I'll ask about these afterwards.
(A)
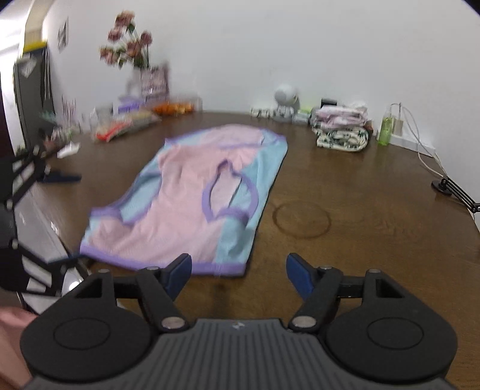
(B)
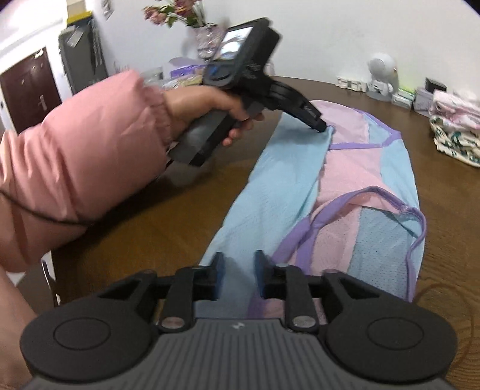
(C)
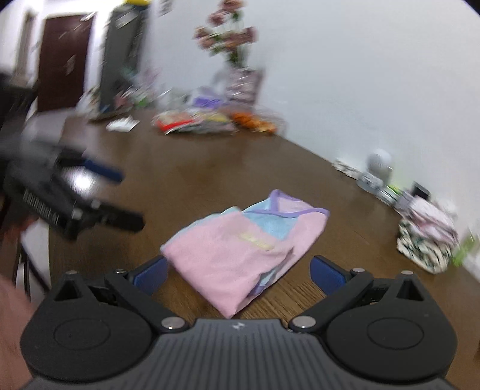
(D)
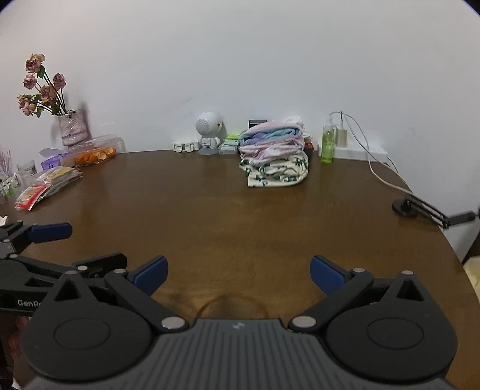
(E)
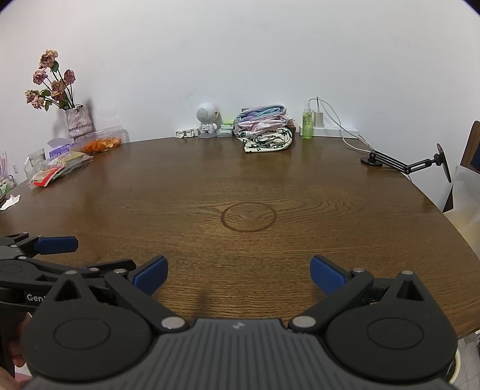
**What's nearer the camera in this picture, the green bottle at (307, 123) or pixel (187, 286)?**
pixel (187, 286)

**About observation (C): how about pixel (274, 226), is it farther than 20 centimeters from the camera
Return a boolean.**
true

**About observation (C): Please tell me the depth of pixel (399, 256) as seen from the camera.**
34.2 centimeters

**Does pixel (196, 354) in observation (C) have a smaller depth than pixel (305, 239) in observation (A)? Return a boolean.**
true

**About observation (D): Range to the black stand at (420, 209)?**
32.9 centimeters

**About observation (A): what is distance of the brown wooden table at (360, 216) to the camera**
28.5 centimeters

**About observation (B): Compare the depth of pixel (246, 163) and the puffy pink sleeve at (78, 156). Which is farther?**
pixel (246, 163)

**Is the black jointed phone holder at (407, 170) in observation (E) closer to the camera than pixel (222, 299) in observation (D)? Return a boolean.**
false

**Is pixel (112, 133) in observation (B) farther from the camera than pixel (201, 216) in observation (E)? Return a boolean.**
false

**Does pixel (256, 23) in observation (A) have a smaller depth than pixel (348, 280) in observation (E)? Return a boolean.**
false

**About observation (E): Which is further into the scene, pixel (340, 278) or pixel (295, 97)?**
pixel (295, 97)

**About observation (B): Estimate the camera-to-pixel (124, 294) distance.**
7.3 centimeters

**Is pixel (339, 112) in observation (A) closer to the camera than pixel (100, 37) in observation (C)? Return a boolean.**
true

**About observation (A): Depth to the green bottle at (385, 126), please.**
54.6 centimeters

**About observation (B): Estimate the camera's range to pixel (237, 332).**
5.3 centimeters

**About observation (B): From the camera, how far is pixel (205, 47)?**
75.1 centimeters

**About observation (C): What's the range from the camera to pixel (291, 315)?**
21.3 centimeters

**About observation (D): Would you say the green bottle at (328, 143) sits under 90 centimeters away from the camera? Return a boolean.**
true

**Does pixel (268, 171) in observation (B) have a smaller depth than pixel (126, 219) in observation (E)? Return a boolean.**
true

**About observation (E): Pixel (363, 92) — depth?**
67.4 centimeters

